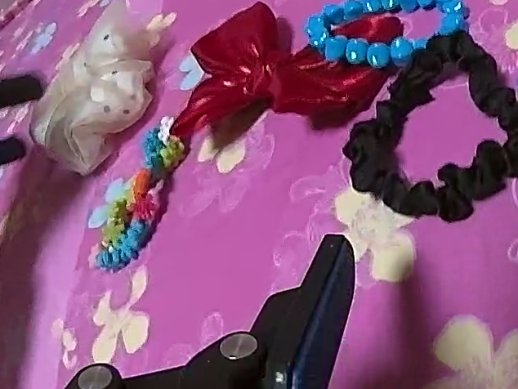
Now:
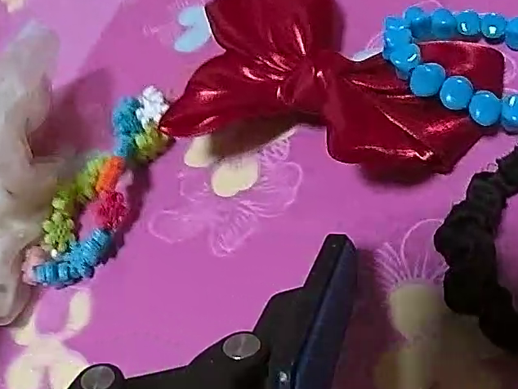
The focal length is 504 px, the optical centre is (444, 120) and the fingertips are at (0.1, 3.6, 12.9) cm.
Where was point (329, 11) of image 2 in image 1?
[275, 26]
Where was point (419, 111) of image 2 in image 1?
[339, 73]
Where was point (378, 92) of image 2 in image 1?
[312, 69]
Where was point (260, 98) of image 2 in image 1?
[233, 97]
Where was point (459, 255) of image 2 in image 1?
[356, 154]
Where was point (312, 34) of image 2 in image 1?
[263, 45]
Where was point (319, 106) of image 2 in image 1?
[267, 88]
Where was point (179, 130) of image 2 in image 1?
[186, 135]
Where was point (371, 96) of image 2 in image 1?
[309, 74]
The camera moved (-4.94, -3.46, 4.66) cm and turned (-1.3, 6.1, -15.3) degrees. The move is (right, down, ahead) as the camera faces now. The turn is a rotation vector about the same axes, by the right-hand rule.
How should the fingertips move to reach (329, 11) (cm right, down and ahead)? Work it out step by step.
In image 1: (275, 26)
Lens distortion: too large to triangulate
Depth by eye ~ 17.4 cm
Right of the camera ~ -4.1 cm
Down from the camera ~ -3.9 cm
From the fingertips = (right, down, depth) - fingertips = (-4.1, -3.9, 17.4) - (0.1, 3.6, 12.9) = (-4.2, -7.5, 4.5) cm
Between the fingers? no
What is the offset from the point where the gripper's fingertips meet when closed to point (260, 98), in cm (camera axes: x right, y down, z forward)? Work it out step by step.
In image 1: (233, 97)
Lens distortion: too large to triangulate
Depth by eye ~ 14.5 cm
Right of the camera ~ -5.6 cm
Down from the camera ~ -0.7 cm
From the fingertips = (right, down, depth) - fingertips = (-5.6, -0.7, 14.5) - (0.1, 3.6, 12.9) = (-5.7, -4.3, 1.6) cm
Between the fingers? no
